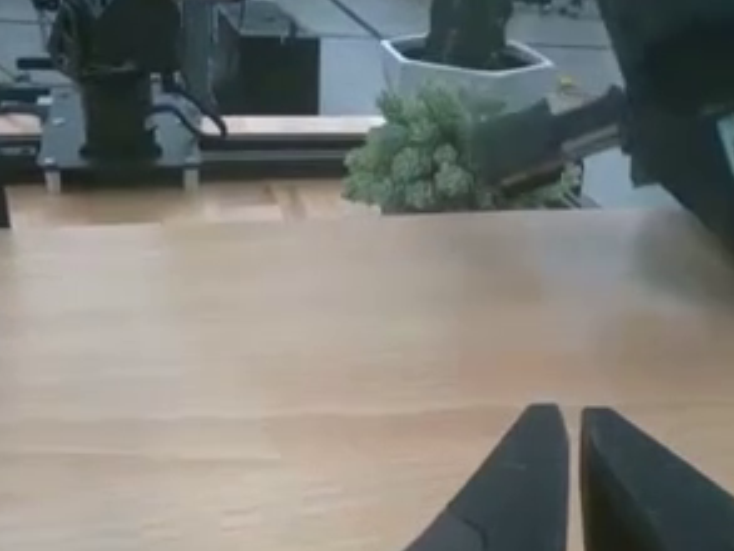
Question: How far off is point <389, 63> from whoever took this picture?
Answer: 67.1 centimeters

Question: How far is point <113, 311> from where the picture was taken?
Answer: 26.5 centimeters

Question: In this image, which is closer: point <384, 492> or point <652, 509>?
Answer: point <652, 509>

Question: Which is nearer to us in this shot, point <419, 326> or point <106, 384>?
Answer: point <106, 384>

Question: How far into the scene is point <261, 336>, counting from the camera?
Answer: 25.6 centimeters

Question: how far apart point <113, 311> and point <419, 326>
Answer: 9.4 centimeters

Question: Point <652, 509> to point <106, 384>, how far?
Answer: 18.6 centimeters

